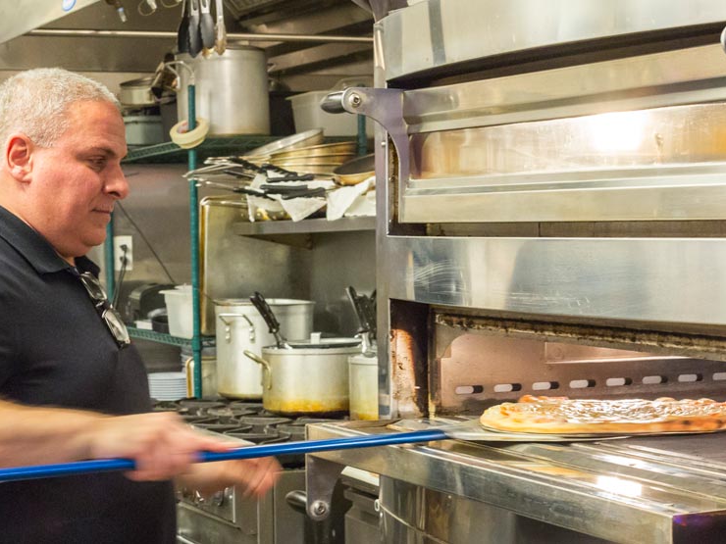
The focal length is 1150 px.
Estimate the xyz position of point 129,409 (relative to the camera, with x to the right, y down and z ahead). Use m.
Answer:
(-0.38, 0.22, 1.87)

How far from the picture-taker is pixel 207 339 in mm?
4029

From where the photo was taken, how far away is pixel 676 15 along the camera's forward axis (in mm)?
1343

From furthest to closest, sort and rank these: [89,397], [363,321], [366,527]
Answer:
[363,321]
[366,527]
[89,397]

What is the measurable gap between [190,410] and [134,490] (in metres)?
1.72

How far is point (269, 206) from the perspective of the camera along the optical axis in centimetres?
367

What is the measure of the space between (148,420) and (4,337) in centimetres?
35

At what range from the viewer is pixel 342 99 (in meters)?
1.76

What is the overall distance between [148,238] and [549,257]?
3.69 m

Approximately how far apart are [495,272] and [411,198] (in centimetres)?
26

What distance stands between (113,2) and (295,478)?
5.76 feet

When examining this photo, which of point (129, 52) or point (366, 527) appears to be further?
point (129, 52)

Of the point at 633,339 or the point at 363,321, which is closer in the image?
the point at 633,339

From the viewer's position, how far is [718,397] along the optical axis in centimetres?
209

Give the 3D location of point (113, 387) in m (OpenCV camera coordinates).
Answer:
(-0.40, 0.18, 1.83)

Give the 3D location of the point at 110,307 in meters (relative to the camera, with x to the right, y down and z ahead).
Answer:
(-0.43, 0.06, 1.95)

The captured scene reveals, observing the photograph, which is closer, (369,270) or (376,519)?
(376,519)

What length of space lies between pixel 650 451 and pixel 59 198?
994 millimetres

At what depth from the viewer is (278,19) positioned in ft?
14.3

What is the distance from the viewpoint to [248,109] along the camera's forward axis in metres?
3.97

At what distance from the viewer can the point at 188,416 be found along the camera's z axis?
3.41 meters

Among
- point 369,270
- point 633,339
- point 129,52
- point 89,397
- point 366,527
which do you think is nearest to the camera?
point 633,339

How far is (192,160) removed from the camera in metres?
3.97
